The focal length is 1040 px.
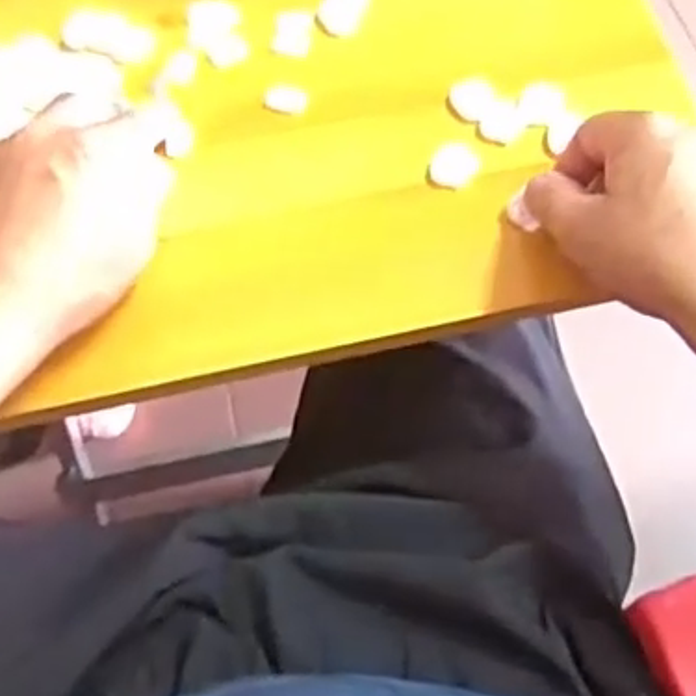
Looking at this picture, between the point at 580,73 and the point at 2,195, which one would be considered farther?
the point at 580,73

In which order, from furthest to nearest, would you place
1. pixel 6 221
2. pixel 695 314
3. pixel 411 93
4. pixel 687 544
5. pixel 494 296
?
pixel 687 544
pixel 411 93
pixel 494 296
pixel 6 221
pixel 695 314

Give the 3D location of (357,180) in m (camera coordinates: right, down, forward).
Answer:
(0.005, -0.083, 0.512)

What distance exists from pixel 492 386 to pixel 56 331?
224mm

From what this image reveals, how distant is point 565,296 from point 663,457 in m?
0.503

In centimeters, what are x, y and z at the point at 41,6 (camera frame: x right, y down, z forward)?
(-17.1, -19.1, 57.3)

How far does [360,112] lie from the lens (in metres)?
0.524

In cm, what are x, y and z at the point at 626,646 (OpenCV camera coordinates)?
(11.3, 11.9, 43.1)

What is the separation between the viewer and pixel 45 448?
2.930ft

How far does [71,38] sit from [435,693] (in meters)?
0.372

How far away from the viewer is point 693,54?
1.139m

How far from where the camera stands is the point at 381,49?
1.762 feet

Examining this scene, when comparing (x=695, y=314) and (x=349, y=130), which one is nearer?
(x=695, y=314)

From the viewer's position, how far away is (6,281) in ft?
1.355

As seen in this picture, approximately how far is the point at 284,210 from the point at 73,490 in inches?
18.56

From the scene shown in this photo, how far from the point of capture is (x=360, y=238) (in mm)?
506

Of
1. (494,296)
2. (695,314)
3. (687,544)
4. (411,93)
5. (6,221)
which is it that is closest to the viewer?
(695,314)

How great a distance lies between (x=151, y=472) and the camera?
3.022 ft

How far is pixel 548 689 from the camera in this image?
1.408 ft

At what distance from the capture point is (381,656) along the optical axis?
17.69 inches

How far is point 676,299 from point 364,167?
190mm

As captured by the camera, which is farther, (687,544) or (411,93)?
(687,544)

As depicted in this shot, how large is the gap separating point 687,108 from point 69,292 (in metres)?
0.298
